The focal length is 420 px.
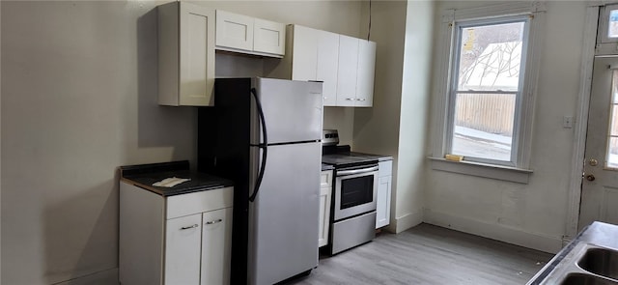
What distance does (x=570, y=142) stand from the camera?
390 centimetres

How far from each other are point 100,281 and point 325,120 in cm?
253

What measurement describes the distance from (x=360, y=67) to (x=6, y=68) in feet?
9.68

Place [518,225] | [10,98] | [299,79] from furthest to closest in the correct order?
[518,225] > [299,79] > [10,98]

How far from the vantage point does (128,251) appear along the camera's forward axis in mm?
2830

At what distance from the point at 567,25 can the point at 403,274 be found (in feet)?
9.03

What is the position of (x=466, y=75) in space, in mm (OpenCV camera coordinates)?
(1740, -734, 4578)

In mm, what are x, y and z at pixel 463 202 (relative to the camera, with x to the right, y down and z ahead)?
(1715, 667, 4625)

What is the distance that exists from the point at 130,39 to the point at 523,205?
391cm

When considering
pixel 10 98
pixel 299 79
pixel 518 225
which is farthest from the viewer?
pixel 518 225

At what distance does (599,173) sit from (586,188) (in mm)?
181

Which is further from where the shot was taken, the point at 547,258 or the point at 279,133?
the point at 547,258

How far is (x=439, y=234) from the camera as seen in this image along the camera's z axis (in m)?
4.52

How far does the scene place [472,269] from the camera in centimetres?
360

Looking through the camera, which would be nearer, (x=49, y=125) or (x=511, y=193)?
(x=49, y=125)

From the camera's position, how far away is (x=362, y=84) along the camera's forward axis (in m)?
4.30

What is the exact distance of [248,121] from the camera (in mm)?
2846

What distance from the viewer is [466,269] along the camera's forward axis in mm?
3596

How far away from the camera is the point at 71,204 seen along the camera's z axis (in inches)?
106

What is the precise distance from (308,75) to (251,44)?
2.19ft

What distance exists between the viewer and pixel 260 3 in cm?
361

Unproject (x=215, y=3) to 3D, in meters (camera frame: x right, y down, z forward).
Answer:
(-0.73, -1.09, 3.27)
